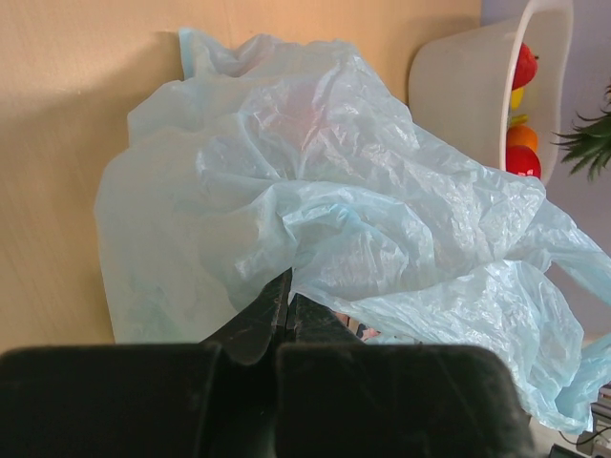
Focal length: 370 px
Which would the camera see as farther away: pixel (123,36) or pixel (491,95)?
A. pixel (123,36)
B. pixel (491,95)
B
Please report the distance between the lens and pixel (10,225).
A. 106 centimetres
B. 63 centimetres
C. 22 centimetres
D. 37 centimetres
C
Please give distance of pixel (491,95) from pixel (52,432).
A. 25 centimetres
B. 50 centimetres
B
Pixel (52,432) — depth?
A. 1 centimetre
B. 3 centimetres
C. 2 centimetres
B
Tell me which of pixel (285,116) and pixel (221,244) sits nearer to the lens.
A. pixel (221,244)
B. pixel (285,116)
A
